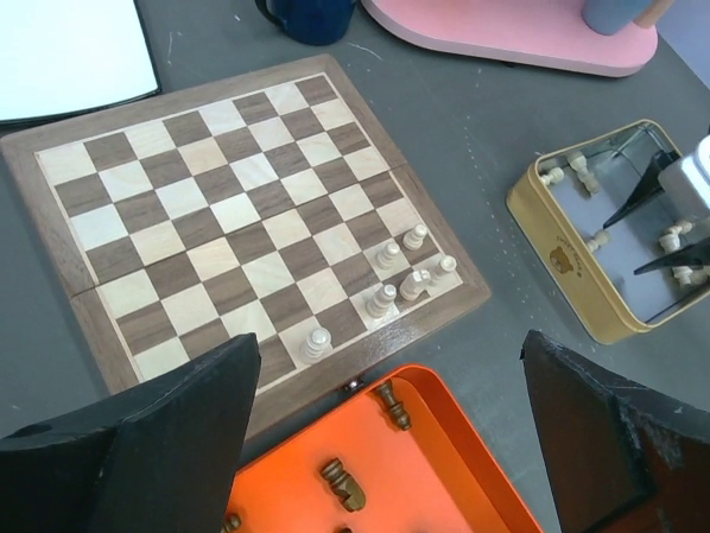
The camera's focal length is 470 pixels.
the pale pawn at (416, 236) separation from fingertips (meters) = 0.243
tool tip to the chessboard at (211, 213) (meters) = 0.264
